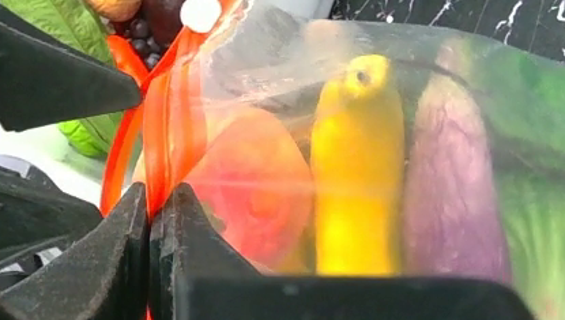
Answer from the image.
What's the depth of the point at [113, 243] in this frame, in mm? Roughly 100mm from the viewpoint.
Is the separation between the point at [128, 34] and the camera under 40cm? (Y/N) N
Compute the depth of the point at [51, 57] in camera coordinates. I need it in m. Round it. About 0.25m.
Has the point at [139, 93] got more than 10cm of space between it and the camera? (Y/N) Y
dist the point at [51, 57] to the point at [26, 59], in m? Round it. The distance is about 0.01m.
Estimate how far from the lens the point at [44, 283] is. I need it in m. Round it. It's 0.08m away.
